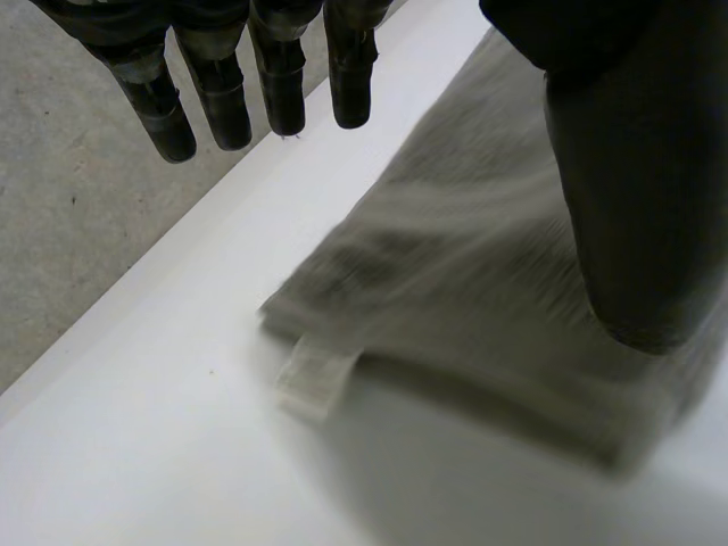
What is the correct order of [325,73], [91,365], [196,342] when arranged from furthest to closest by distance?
[325,73] → [91,365] → [196,342]

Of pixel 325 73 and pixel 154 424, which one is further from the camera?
pixel 325 73

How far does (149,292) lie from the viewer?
1.409ft

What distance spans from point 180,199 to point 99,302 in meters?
0.16

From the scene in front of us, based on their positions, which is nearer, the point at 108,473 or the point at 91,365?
the point at 108,473

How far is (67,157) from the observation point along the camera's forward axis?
1.686 feet

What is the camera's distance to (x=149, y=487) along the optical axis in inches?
8.41

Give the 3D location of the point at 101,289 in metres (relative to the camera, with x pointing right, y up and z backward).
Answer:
(-0.331, -0.016, -0.557)

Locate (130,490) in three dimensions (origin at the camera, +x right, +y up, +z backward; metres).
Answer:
(-0.117, -0.107, -0.220)

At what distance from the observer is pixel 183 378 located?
26.8 cm

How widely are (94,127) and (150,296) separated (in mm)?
250

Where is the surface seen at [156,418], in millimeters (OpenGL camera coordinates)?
(-119, -81, -253)

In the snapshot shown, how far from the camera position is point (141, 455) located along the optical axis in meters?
0.24

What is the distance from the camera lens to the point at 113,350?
0.37 metres

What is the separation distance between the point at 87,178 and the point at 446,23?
0.46 m

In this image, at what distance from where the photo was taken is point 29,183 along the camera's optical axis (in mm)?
497

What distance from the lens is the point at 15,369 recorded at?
0.52 meters

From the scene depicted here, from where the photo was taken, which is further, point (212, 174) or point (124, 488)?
point (212, 174)

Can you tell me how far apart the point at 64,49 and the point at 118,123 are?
3.49 inches

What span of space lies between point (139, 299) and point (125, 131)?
0.24 metres

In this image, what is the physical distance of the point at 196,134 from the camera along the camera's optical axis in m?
0.59

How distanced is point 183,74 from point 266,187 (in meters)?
0.24

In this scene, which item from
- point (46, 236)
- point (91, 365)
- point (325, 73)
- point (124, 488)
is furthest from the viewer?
point (325, 73)
